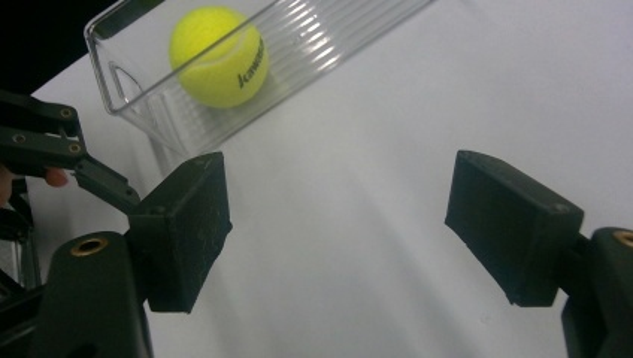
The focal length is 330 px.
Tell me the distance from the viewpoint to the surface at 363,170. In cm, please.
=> 20.9 centimeters
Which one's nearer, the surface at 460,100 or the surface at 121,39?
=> the surface at 460,100
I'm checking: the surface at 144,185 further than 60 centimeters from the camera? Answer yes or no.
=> no
